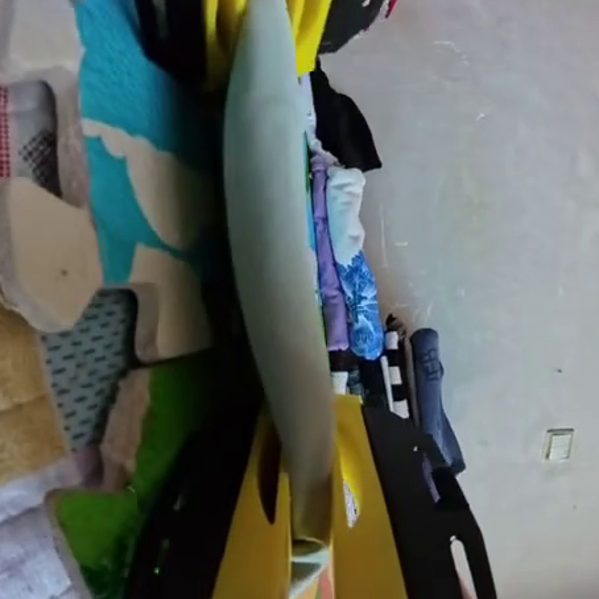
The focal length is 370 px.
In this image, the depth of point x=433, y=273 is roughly 1278 millimetres.
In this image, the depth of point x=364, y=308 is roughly 832 millimetres.
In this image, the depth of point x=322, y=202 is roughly 869 millimetres.
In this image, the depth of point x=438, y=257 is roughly 1271 millimetres.
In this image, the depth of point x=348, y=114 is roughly 1192 millimetres.
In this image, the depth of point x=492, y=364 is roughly 1239 millimetres.
